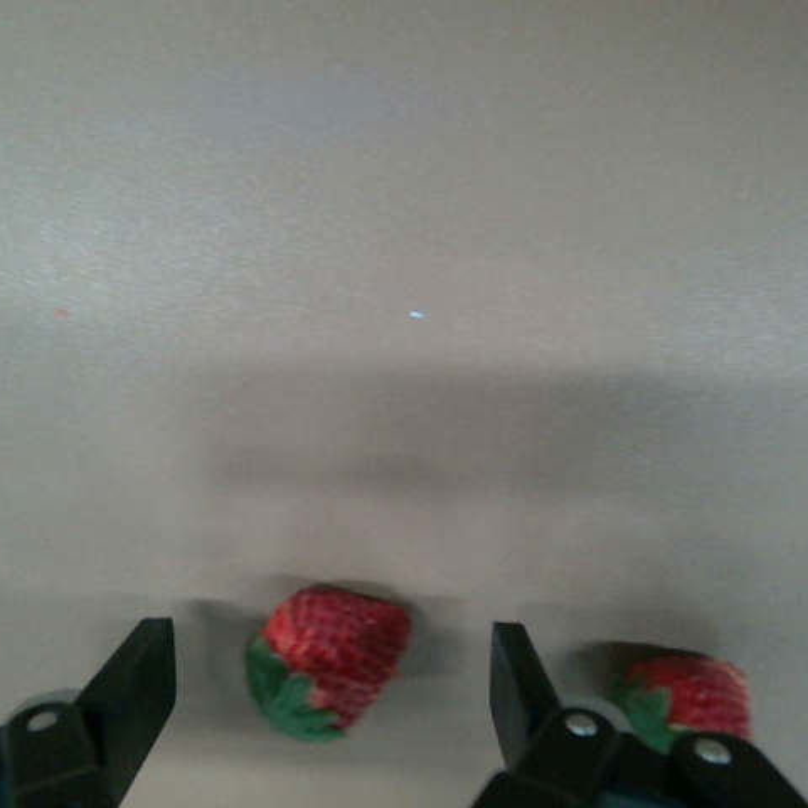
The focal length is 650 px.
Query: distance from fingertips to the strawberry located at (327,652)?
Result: Around 28 mm to the strawberry located at (327,652).
